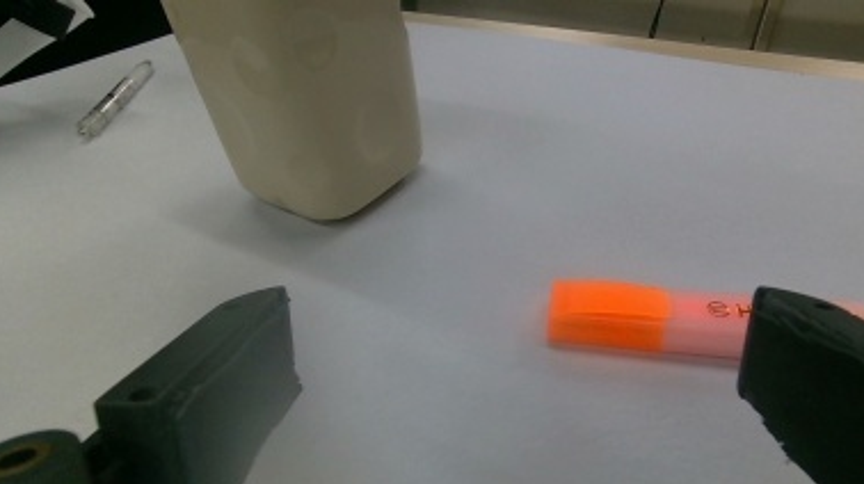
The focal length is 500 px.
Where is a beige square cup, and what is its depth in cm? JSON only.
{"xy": [300, 103], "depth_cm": 19.7}
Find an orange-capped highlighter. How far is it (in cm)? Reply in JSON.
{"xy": [609, 316], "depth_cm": 17.1}
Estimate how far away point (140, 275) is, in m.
0.226
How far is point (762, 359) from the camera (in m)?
0.086
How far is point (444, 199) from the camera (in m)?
0.255
